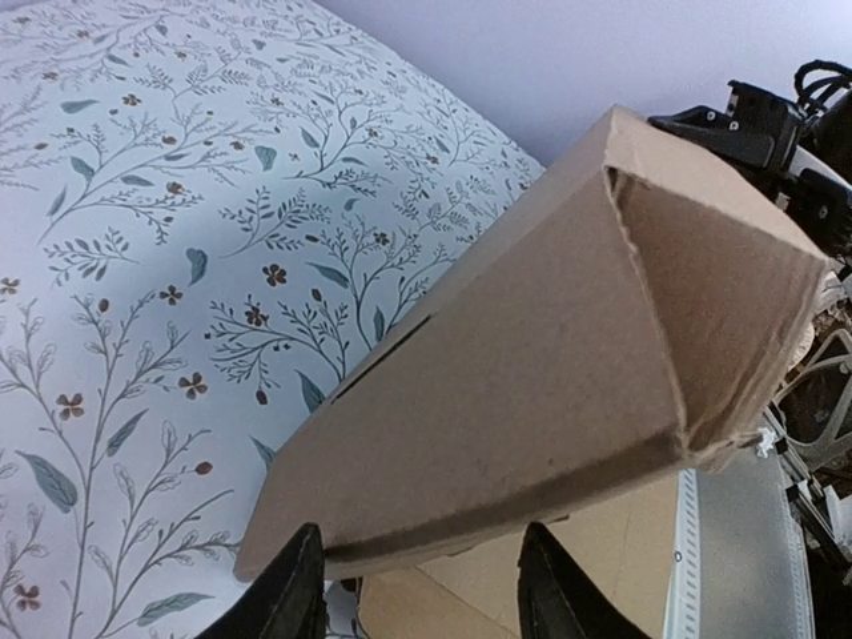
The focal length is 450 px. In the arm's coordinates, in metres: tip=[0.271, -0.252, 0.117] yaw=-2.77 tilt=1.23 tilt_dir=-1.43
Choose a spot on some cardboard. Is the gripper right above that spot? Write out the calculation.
Cardboard: pixel (462, 595)
Where the gripper would land: (423, 547)
Offset right in the picture ≈ 0.097 m
Offset up in the picture ≈ 0.004 m
Picture right, in the arm's axes = (cos(yaw), sin(yaw)) = (cos(-2.77), sin(-2.77)) = (-0.932, -0.363)
Picture up, in the arm's axes = (-sin(yaw), cos(yaw)) = (0.363, -0.932)
Move = offset right · picture right + offset up · picture up = 0.097 · (-0.932, -0.363) + 0.004 · (0.363, -0.932) = (-0.089, -0.039) m
Target = tip + move = (0.271, -0.252) + (-0.089, -0.039) = (0.182, -0.291) m
Length of the move = √((-0.089)² + (-0.039)²) = 0.097 m
Lined up (within 0.02 m)? 0.097 ≥ 0.02, so no
